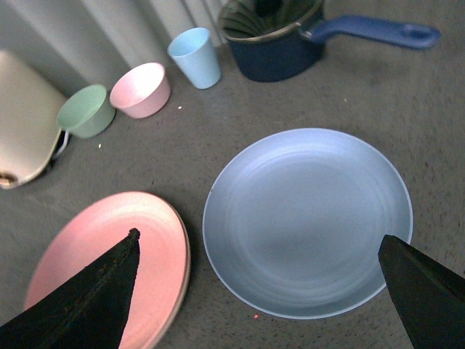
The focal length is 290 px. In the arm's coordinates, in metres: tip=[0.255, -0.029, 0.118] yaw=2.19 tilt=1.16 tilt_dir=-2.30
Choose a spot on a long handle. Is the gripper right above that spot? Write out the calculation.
Long handle: pixel (417, 36)
Where the gripper would land: (346, 322)
Offset right in the image ≈ 0.133 m
Offset up in the image ≈ 0.257 m
Image right, in the arm's axes = (cos(yaw), sin(yaw)) = (cos(2.19), sin(2.19)) = (-0.580, 0.814)
Image up, in the arm's axes = (-sin(yaw), cos(yaw)) = (-0.814, -0.580)
Move = offset right × image right + offset up × image up = 0.133 × (-0.580, 0.814) + 0.257 × (-0.814, -0.580) = (-0.286, -0.041) m
Goal = tip + move = (0.255, -0.029) + (-0.286, -0.041) = (-0.031, -0.070) m
Length of the move = √((-0.286)² + (-0.041)²) = 0.289 m
Lined up (within 0.02 m)? 0.289 ≥ 0.02, so no
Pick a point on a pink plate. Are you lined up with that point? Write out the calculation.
Pink plate: pixel (105, 222)
Where the gripper would land: (346, 322)
Offset right in the image ≈ -0.300 m
Offset up in the image ≈ 0.138 m
Image right, in the arm's axes = (cos(yaw), sin(yaw)) = (cos(2.19), sin(2.19)) = (-0.580, 0.814)
Image up, in the arm's axes = (-sin(yaw), cos(yaw)) = (-0.814, -0.580)
Move = offset right × image right + offset up × image up = -0.300 × (-0.580, 0.814) + 0.138 × (-0.814, -0.580) = (0.062, -0.324) m
Goal = tip + move = (0.255, -0.029) + (0.062, -0.324) = (0.317, -0.353) m
Length of the move = √(0.062² + (-0.324)²) = 0.330 m
Lined up (within 0.02 m)? 0.330 ≥ 0.02, so no
